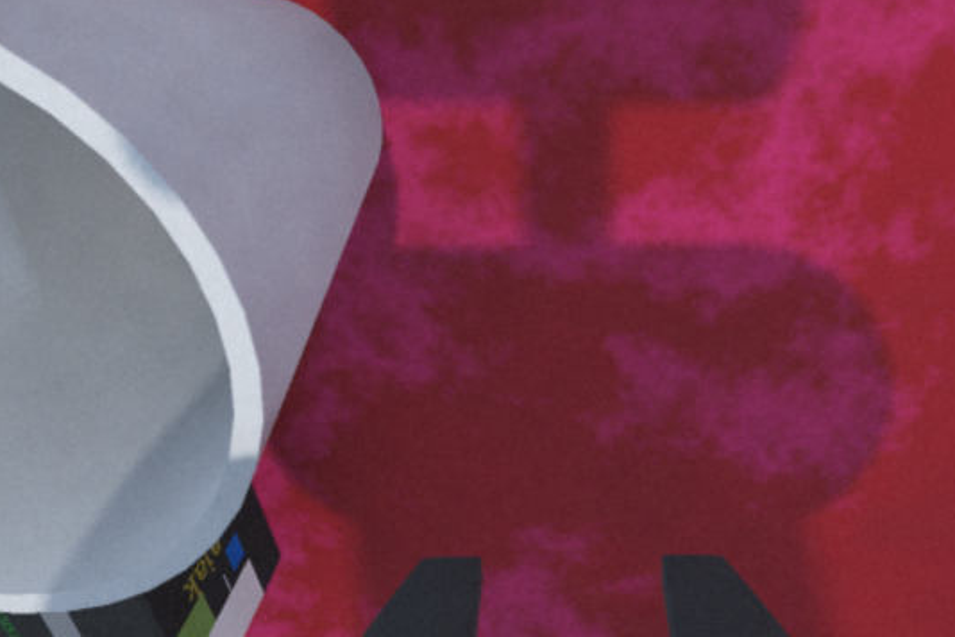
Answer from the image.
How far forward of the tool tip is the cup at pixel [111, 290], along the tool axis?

5.7 centimeters

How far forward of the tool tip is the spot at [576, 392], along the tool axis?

9.8 centimeters

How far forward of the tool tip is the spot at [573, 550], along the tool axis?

9.9 centimeters

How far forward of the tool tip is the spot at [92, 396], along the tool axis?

3.2 centimeters

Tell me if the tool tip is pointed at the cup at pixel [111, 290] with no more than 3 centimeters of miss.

no

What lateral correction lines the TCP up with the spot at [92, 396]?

7.6 centimeters to the left

